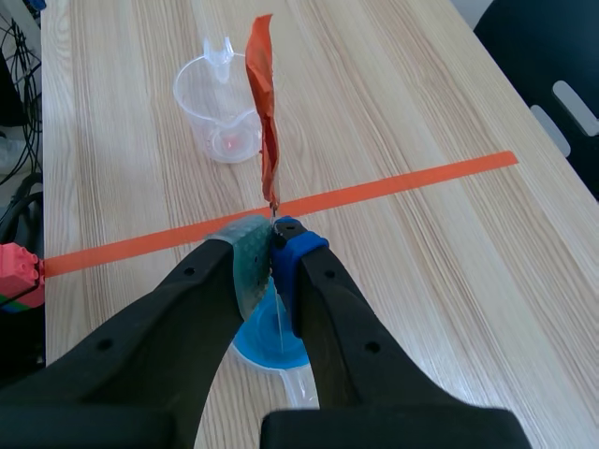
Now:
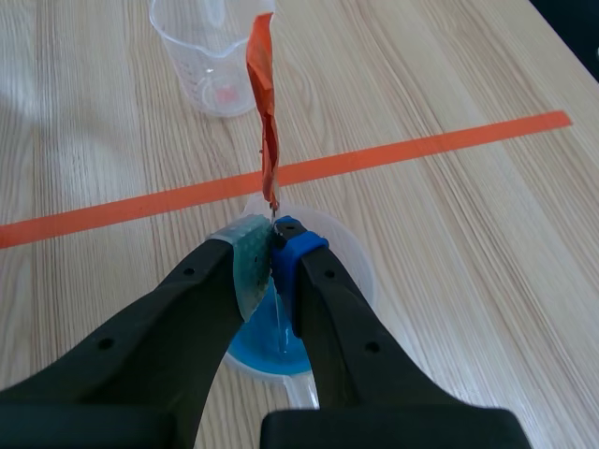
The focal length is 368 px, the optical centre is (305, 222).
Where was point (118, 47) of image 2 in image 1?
[141, 101]
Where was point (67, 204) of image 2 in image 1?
[108, 237]
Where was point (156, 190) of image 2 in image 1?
[178, 225]
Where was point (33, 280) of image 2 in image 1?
[84, 299]
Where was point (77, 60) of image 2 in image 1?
[108, 113]
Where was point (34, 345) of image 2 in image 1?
hidden
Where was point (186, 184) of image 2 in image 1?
[201, 220]
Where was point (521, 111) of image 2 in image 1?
[476, 152]
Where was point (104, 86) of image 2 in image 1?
[131, 136]
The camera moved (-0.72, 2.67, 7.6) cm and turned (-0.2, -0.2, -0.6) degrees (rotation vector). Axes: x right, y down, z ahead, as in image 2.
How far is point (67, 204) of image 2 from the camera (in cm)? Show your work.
Match in image 1: (108, 237)
Lens distortion: small
Corrected for the turn = (108, 237) rotated by (0.2, 0.2, 0.6) degrees = (110, 234)
Disparity in x = 110 − 67 = 43 px
Pixels from centre = 110 − 305 = -195 px
Depth = (focal length × move right − pixels from centre × move ahead) ÷ disparity = (368 × (-0.72) − (-195) × 7.6) ÷ 43 = (-264.96 − (-1482)) ÷ 43 = 1217.04 ÷ 43 = 28.3 cm
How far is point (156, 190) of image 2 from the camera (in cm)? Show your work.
Match in image 1: (178, 225)
Lens distortion: small
Corrected for the turn = (178, 225) rotated by (0.2, 0.2, 0.6) degrees = (179, 222)
Disparity in y = 222 − 190 = 32 px
Pixels from centre = 222 − 222 = 0 px
Depth = (focal length × move down − pixels from centre × move ahead) ÷ disparity = (368 × 2.67 − 0 × 7.6) ÷ 32 = (982.56 − 0) ÷ 32 = 982.56 ÷ 32 = 30.7 cm
